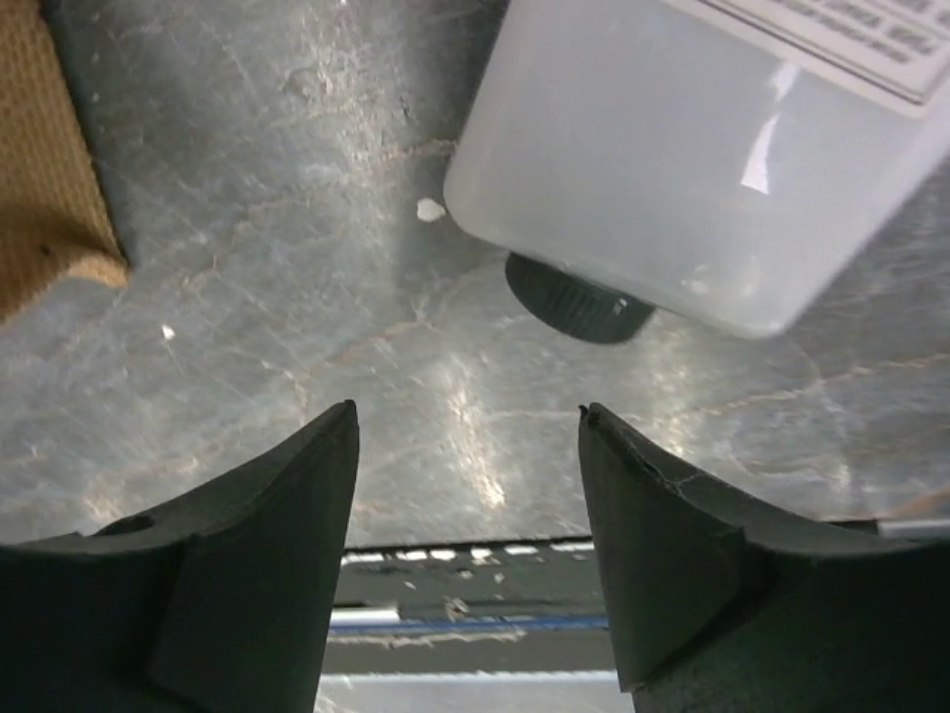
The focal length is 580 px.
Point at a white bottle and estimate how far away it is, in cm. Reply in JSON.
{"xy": [698, 156], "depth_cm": 9.2}
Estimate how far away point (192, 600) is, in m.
0.061
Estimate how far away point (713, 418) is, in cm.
19.1
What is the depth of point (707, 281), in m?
0.105
